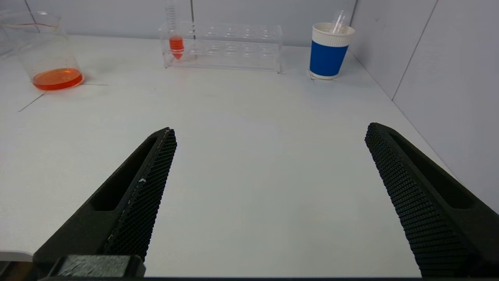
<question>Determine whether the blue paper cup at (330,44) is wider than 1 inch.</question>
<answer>yes</answer>
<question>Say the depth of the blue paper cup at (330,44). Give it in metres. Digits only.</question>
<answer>0.454</answer>
